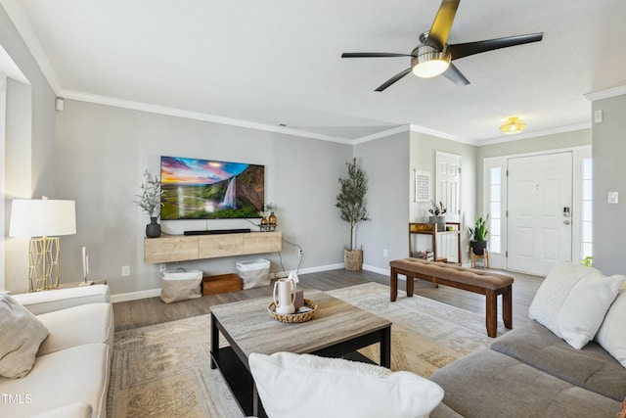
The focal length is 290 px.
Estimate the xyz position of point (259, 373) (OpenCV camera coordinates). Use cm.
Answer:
(-12, 37, 66)

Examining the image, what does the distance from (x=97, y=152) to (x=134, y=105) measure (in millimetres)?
713

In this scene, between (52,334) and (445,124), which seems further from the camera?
(445,124)

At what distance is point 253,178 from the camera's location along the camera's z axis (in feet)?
14.5

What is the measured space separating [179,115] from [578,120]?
5726 millimetres

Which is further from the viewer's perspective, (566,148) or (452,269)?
(566,148)

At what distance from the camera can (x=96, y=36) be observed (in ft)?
7.29

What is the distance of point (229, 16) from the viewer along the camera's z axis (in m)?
1.99

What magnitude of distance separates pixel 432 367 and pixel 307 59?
2633 millimetres

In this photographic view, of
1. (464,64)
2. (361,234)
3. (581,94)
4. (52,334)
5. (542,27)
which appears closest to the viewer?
(52,334)

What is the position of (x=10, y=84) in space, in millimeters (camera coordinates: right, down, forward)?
(-2358, -967, 2268)

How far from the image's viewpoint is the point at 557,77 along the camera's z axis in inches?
113

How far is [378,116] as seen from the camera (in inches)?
161

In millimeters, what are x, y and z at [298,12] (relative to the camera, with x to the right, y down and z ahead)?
(-95, -1315, 1947)

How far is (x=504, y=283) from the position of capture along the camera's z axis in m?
2.63

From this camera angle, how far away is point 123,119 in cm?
354

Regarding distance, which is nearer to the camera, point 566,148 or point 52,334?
point 52,334

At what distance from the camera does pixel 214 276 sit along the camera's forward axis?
4.06 meters

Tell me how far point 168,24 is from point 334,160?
358 centimetres

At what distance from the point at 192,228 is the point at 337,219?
2568 millimetres

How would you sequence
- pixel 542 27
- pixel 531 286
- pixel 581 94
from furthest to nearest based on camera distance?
1. pixel 531 286
2. pixel 581 94
3. pixel 542 27

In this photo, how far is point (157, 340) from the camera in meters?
2.50

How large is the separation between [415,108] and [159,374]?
3.84 metres
